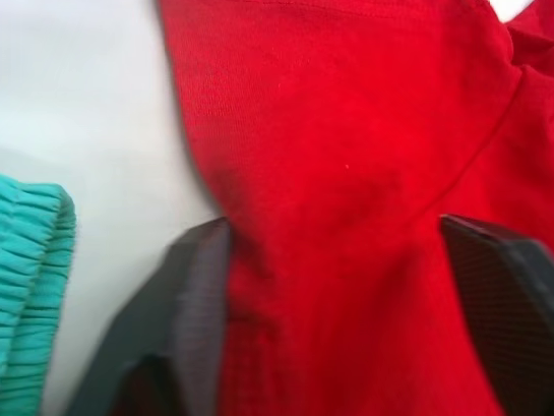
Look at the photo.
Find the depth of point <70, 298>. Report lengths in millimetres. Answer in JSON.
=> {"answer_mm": 94}
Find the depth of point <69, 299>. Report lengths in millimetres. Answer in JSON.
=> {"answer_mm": 94}
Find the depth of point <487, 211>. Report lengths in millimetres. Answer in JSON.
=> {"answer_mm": 120}
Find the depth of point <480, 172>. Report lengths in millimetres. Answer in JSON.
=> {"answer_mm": 129}
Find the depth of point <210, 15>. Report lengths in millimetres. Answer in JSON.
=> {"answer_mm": 120}
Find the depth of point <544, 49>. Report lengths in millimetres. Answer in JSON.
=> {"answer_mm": 159}
